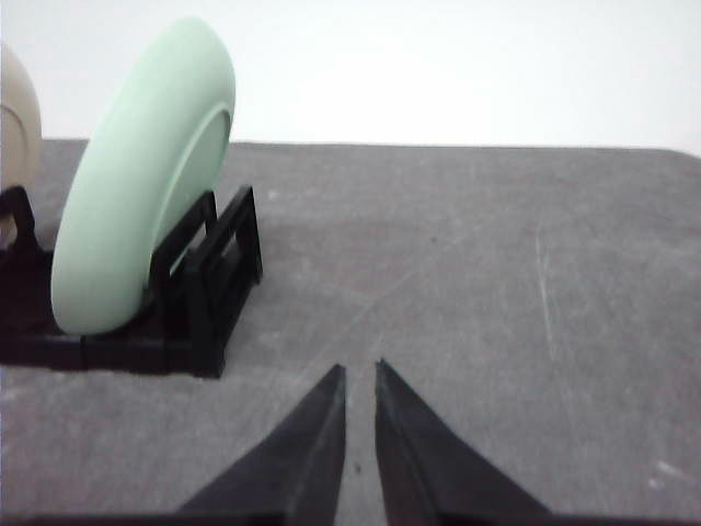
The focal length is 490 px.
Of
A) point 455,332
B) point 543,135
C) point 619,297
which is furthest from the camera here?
point 543,135

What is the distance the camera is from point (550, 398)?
29.1 centimetres

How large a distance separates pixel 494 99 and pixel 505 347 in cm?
45.5

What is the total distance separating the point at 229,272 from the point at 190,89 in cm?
12.8

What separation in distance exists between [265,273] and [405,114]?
38.4 cm

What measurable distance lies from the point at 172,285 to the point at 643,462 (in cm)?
27.3

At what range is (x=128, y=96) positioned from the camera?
22.0 cm

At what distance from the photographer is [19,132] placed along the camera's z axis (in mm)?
343

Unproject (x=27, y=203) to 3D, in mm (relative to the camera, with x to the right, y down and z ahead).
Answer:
(-252, -44, 377)

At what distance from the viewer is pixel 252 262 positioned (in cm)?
38.1

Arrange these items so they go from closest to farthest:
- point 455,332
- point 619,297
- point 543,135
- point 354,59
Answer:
point 455,332 < point 619,297 < point 354,59 < point 543,135

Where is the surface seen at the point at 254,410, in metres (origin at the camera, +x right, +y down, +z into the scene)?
(-0.060, 0.084, 0.281)

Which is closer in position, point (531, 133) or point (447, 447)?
point (447, 447)

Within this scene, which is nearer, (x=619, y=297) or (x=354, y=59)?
(x=619, y=297)

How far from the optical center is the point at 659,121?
0.69 metres

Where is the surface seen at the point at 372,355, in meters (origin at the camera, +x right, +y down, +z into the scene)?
(0.008, 0.061, 0.321)

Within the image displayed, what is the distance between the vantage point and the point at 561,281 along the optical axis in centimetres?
39.9

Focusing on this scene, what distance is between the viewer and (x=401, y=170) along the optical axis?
2.021ft

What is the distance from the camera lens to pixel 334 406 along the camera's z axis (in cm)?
10.0

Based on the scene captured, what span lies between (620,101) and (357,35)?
36.5 centimetres

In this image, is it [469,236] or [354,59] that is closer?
[469,236]

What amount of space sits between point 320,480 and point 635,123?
0.75 metres

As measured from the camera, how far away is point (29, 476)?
0.24 meters
